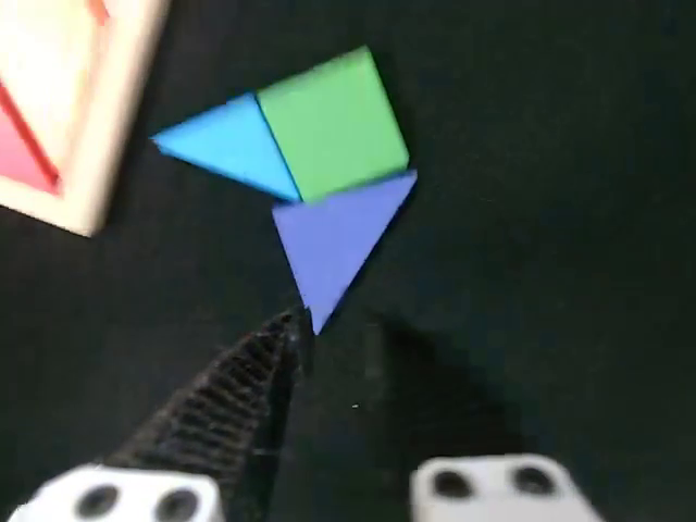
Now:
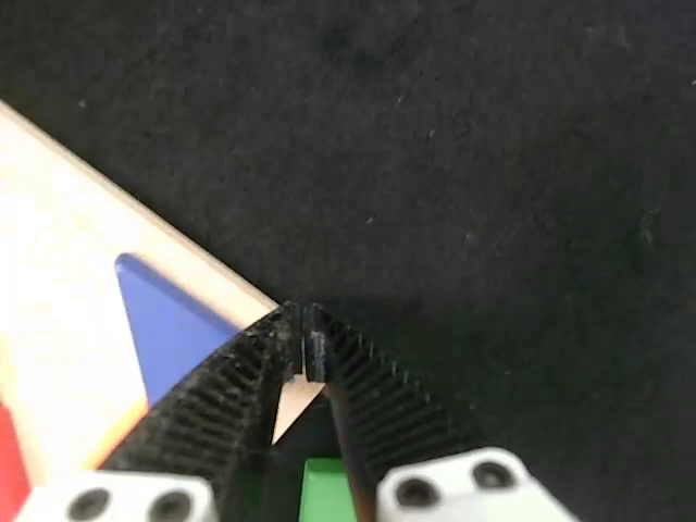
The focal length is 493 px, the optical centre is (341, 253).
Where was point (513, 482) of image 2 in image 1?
on the gripper
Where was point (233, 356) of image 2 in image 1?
on the gripper
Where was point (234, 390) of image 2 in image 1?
on the gripper
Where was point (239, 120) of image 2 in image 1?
out of view
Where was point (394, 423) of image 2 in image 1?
on the gripper
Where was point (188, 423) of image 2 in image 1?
on the gripper
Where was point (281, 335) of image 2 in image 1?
on the gripper
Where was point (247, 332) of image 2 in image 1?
on the gripper
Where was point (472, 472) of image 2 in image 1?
on the gripper
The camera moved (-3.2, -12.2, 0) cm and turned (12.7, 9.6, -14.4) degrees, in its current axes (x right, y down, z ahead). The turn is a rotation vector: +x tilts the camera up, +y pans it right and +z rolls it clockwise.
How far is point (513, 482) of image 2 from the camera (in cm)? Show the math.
In image 1: it moves with the camera, so can't triangulate
Depth ≈ 7.6 cm
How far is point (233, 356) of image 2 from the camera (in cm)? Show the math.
In image 1: it moves with the camera, so can't triangulate
Depth ≈ 10.7 cm
